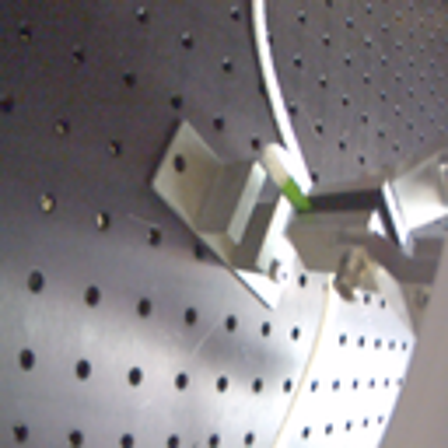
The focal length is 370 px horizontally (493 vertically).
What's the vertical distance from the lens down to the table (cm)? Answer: 15.1
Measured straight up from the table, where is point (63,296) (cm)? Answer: 0.0
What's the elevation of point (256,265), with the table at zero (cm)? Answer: 2.7
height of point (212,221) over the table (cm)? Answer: 1.6
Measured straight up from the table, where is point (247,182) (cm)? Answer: 2.8
